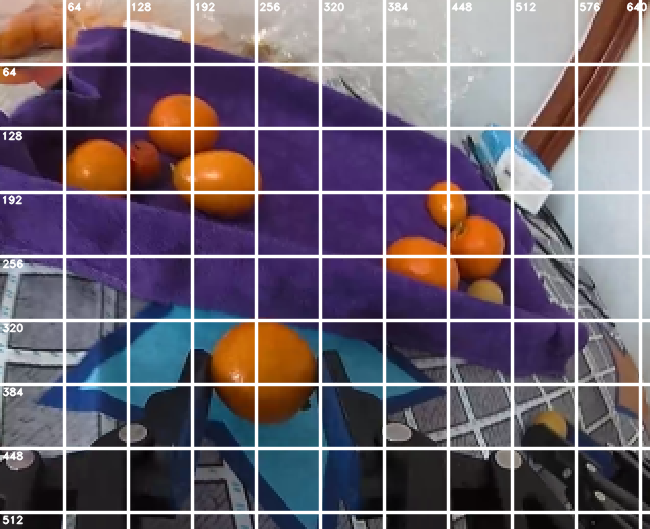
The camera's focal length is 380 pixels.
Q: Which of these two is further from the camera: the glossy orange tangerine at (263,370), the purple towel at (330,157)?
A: the purple towel
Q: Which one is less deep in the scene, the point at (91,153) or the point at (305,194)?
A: the point at (91,153)
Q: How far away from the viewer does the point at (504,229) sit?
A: 0.276 m
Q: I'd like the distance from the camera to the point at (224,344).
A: 0.108 m
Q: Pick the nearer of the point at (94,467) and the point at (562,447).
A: the point at (94,467)
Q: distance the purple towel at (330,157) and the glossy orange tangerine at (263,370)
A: 0.208 m
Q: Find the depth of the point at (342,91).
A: 0.322 m
